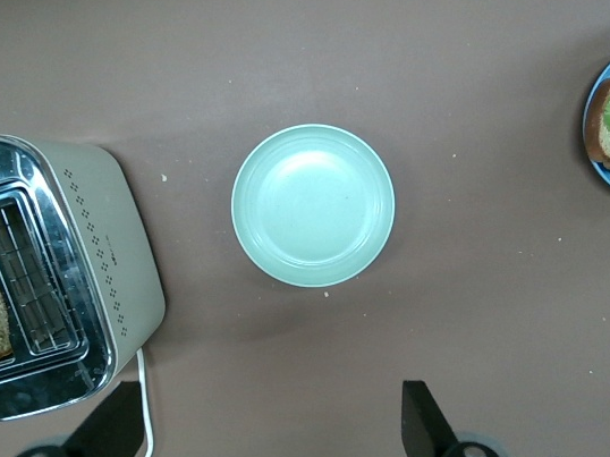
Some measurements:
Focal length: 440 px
**Right or left: which way to slide the gripper toward the mint-green plate @ x=312, y=191?**
Right.

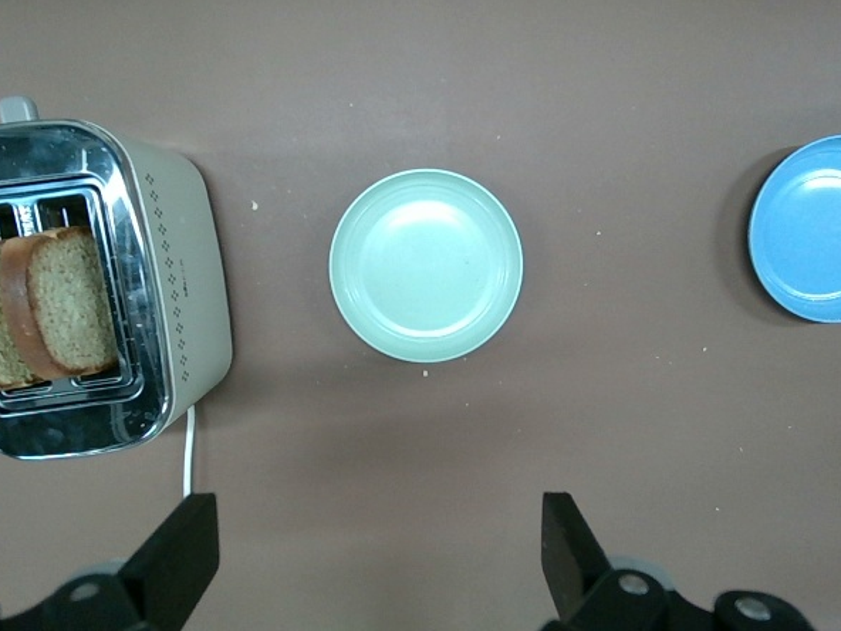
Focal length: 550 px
**Right or left: which way to slide the gripper toward the slice @ x=53, y=289?**
Left.

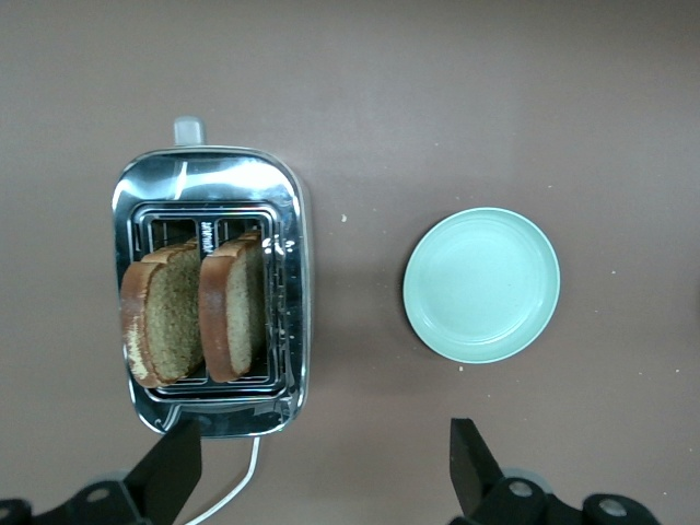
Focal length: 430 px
**Right or left: which way to slide the gripper toward the toaster @ x=190, y=190?**
Left.

